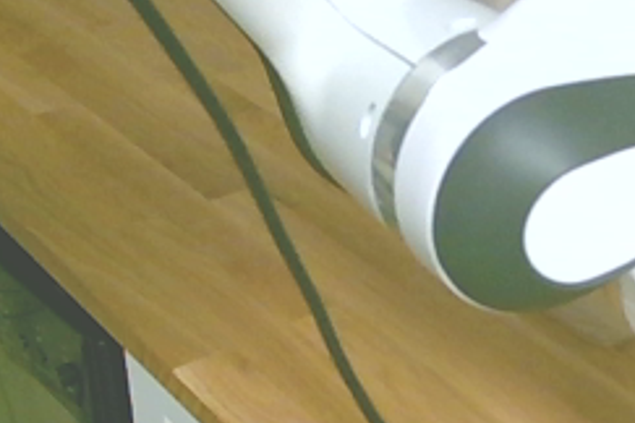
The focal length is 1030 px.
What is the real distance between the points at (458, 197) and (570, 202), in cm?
3.7
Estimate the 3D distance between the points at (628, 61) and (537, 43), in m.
0.03
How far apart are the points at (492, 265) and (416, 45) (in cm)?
9.1
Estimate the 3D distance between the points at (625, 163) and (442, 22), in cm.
9.6
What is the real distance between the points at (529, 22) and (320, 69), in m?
0.10
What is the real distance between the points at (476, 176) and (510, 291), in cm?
4.4
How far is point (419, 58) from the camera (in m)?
0.37
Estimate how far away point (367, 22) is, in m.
0.40
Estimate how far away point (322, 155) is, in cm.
42.5
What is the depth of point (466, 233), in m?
0.34
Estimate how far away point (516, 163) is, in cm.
32.9
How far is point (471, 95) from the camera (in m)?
0.34
